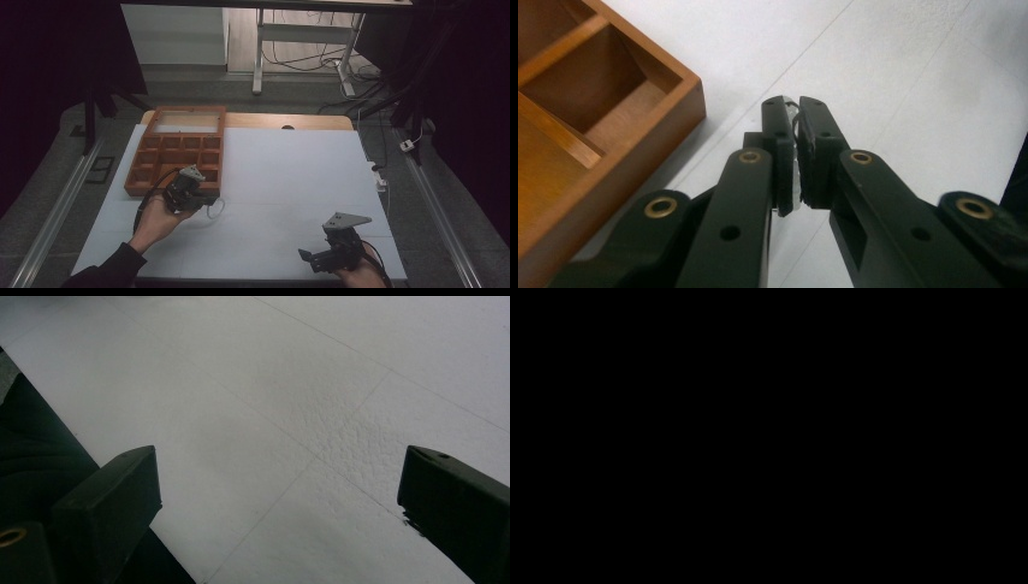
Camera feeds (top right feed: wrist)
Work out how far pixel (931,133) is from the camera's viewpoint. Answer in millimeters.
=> Approximately 217mm.
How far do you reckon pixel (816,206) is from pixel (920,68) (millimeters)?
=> They're about 208mm apart.
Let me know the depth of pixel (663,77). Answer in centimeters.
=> It's 16cm away.
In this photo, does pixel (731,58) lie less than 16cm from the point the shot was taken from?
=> nope
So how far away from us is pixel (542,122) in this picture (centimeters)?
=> That's 12cm.
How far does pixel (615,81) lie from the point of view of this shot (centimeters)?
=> About 17cm from the camera.
